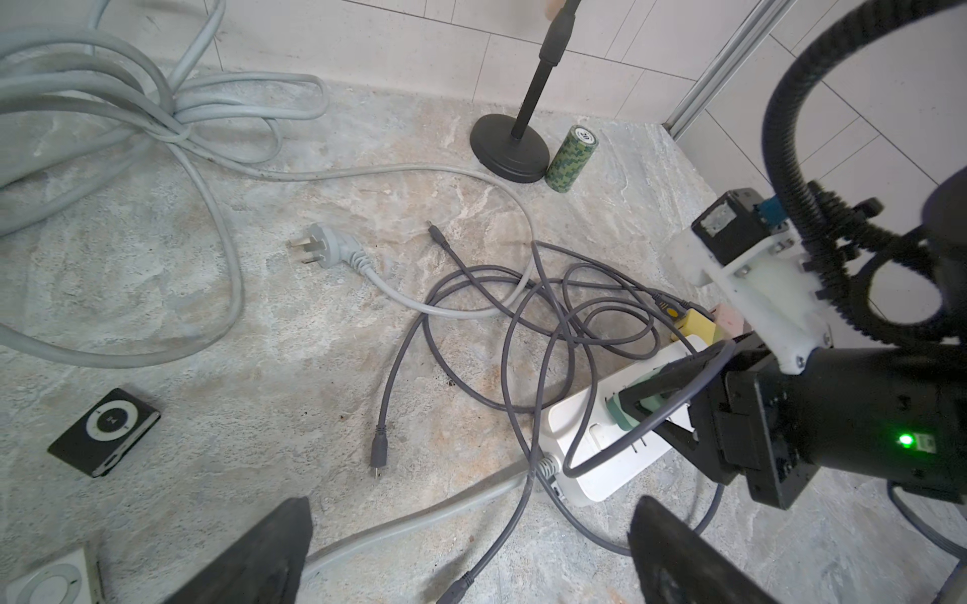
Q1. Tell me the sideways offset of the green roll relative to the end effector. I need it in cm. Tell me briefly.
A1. Around 13.2 centimeters to the right.

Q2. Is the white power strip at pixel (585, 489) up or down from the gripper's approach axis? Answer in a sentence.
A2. It's down in the gripper's frame.

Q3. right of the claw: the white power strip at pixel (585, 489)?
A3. Yes

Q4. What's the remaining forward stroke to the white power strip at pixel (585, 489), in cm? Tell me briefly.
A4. 10.2 centimeters from the fingertips.

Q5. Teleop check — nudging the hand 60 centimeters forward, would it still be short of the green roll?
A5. No

